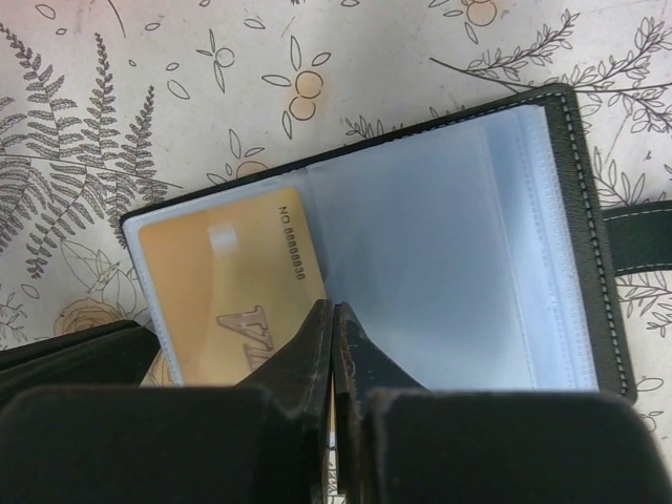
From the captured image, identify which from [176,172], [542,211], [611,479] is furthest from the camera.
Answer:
[176,172]

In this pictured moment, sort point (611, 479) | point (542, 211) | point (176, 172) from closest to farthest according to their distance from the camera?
point (611, 479)
point (542, 211)
point (176, 172)

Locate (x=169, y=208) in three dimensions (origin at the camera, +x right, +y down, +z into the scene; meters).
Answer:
(-0.056, -0.015, 0.152)

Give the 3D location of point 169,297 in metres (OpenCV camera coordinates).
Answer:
(-0.056, 0.015, 0.152)

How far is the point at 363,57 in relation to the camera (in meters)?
0.148

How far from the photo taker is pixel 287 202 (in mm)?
146

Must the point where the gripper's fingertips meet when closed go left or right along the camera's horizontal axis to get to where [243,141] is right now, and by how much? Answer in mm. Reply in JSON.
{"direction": "left", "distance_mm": 32}

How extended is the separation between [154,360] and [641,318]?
17.4cm

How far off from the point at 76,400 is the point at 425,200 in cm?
12.0

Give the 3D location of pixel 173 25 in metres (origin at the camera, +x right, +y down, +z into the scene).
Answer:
(-0.057, -0.079, 0.158)

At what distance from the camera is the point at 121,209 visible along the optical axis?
0.568ft

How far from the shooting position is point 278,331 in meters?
0.152

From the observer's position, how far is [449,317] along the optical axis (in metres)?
0.145

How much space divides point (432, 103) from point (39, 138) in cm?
14.9

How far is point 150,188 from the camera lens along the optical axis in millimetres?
169

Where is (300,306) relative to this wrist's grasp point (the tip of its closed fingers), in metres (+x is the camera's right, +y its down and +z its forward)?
(-0.011, -0.002, 0.001)

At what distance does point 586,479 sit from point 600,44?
14.4cm

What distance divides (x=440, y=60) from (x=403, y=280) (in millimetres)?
71

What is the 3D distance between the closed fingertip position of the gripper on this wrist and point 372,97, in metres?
0.072

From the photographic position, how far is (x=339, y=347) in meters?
0.103

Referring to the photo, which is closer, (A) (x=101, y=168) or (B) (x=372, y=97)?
(B) (x=372, y=97)

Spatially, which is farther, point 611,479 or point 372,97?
point 372,97

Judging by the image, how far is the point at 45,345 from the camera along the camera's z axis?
15.0cm

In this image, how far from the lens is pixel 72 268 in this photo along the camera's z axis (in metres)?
0.181

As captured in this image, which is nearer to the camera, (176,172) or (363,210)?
(363,210)

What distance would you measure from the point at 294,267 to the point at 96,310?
0.302ft

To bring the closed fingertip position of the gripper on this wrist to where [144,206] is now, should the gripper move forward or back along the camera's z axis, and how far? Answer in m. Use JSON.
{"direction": "forward", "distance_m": 0.022}
